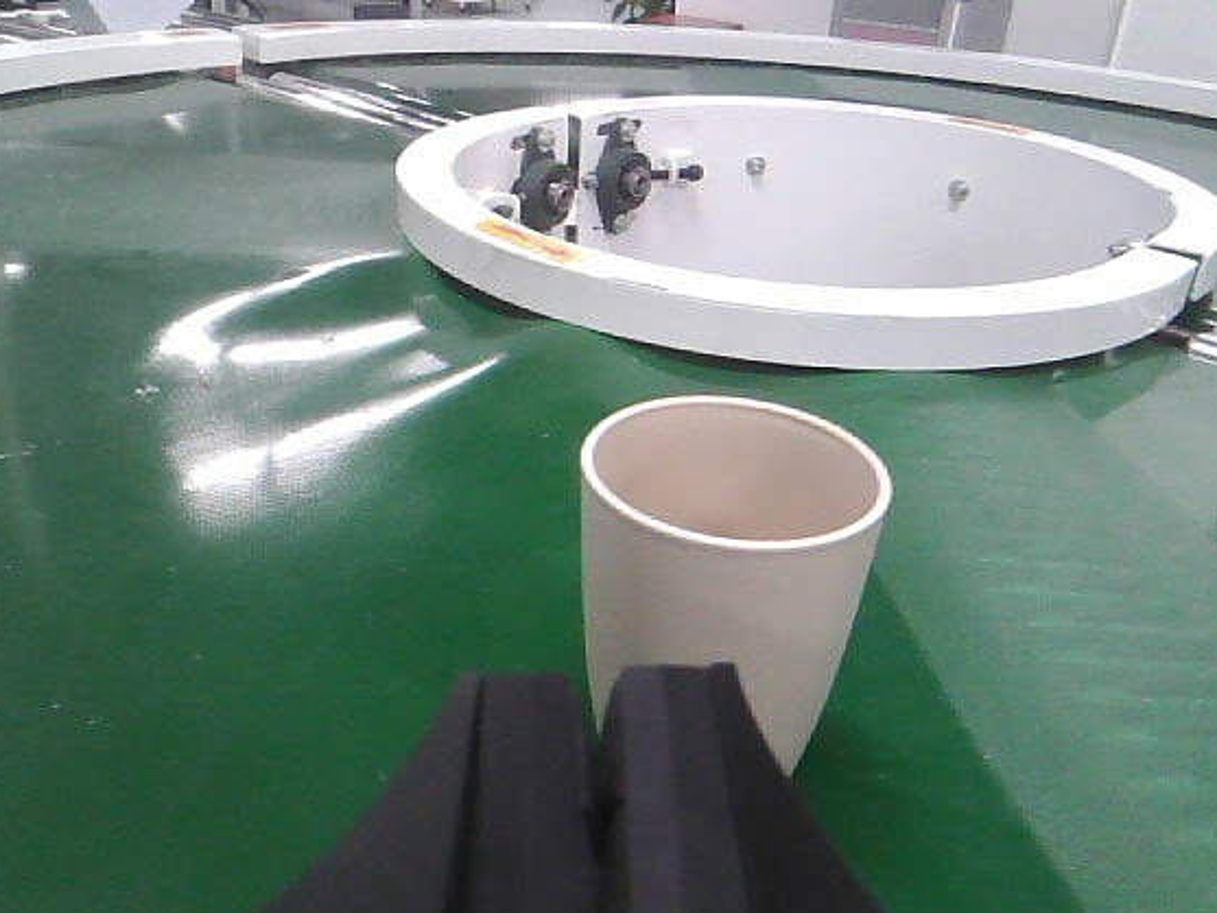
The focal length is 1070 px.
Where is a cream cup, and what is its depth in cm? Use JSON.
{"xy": [730, 564], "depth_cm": 24.5}
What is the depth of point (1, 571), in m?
0.385
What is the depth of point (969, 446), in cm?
51.1
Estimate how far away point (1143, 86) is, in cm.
137.3
